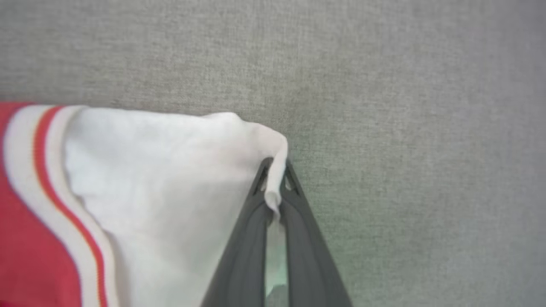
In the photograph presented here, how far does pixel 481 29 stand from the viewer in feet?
0.41

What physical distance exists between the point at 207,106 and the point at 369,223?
0.335 feet

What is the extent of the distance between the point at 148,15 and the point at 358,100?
0.365 ft

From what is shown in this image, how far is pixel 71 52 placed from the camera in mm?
89

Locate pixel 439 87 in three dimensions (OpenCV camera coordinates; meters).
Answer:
(0.097, -0.037, 0.117)

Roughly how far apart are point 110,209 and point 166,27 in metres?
0.09

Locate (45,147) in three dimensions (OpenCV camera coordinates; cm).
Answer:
(-9.7, -0.2, 8.4)

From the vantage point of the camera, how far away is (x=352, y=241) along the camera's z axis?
0.11 metres

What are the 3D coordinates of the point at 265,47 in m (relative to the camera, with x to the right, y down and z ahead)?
(-0.003, -0.051, 0.103)

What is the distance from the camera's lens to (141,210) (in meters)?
0.09

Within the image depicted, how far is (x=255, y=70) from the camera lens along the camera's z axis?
0.10 metres

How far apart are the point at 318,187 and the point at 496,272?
13.4 centimetres

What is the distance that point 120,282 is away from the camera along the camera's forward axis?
3.61 inches

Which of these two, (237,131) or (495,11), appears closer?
(237,131)

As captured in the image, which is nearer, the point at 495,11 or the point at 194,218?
the point at 194,218

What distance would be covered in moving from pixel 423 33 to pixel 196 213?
159mm

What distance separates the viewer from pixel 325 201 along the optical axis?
0.11m

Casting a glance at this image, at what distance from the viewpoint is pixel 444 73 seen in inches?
4.65

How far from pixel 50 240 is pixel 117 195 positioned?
0.04 meters

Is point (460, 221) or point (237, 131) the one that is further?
point (460, 221)

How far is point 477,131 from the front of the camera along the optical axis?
0.397 ft
